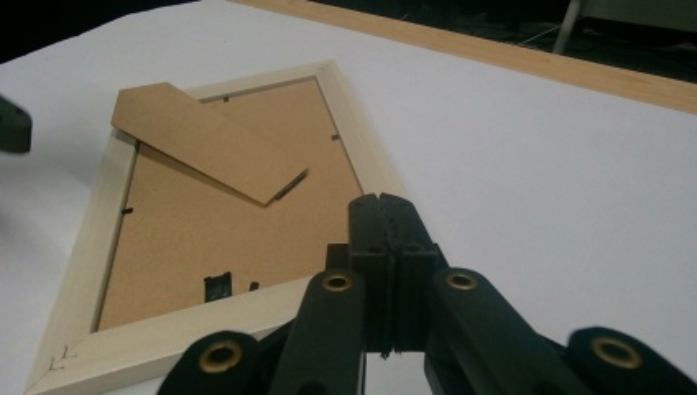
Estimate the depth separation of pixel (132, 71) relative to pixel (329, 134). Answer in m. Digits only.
0.11

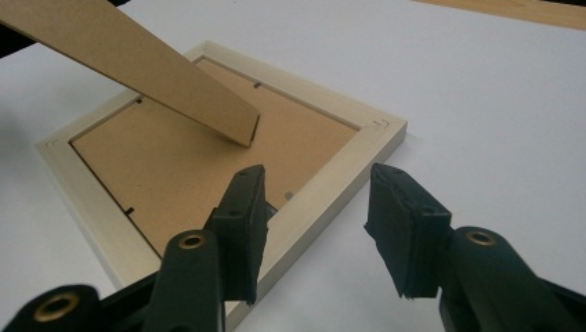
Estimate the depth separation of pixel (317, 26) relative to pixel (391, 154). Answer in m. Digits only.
0.14

